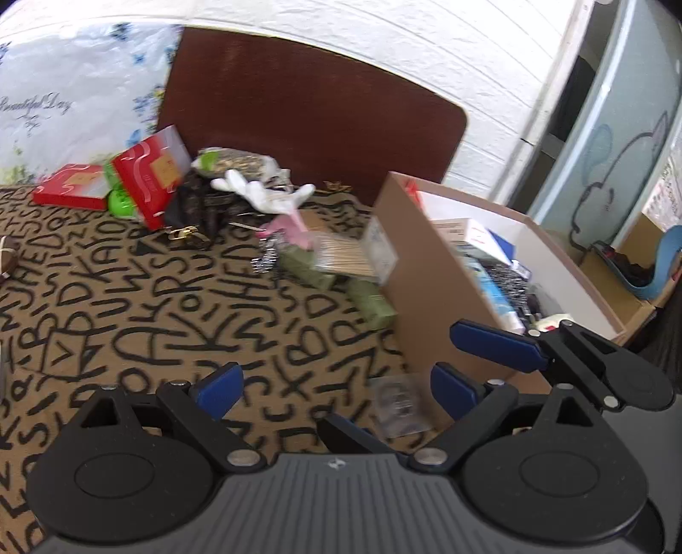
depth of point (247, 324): 280 millimetres
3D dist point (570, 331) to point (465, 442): 121 millimetres
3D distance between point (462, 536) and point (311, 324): 270 millimetres
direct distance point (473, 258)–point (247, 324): 308 millimetres
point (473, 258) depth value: 408 millimetres
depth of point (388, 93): 416 millimetres
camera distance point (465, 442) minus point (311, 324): -239 millimetres
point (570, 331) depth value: 137 millimetres
